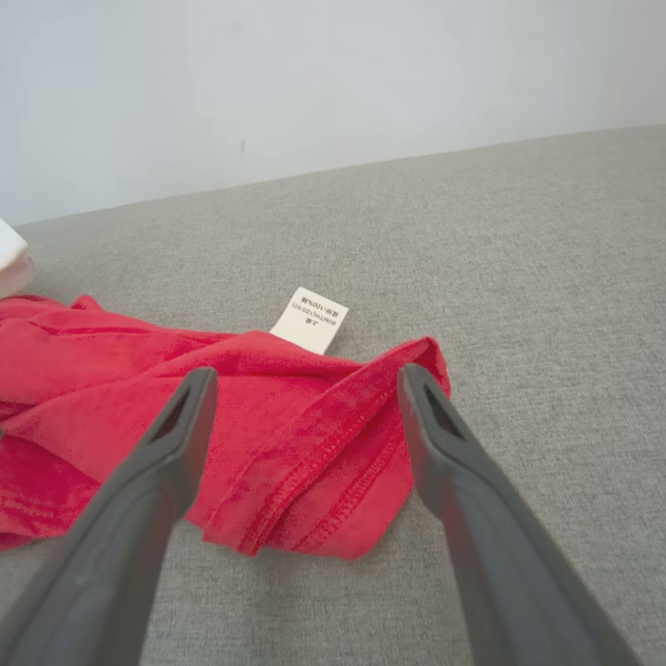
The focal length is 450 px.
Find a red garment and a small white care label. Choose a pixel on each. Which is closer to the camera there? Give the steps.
Red garment: pixel (54, 368), depth ≈ 17.5 cm
Small white care label: pixel (313, 315), depth ≈ 20.1 cm
Depths: 17.5 < 20.1
Answer: red garment
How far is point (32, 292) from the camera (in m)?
0.303
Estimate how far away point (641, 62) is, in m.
0.515
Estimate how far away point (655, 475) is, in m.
0.154
